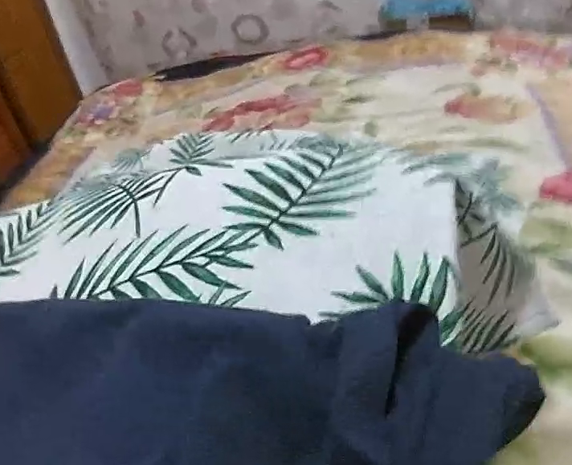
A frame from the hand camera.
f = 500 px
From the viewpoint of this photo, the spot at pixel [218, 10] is 191 cm away.
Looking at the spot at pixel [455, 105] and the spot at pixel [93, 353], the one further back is the spot at pixel [455, 105].
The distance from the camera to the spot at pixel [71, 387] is 15 cm.
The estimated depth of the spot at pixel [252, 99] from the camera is 114 cm.
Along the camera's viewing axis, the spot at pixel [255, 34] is 195 cm out.
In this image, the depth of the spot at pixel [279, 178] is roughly 25 cm.
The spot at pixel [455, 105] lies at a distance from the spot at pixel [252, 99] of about 48 cm.
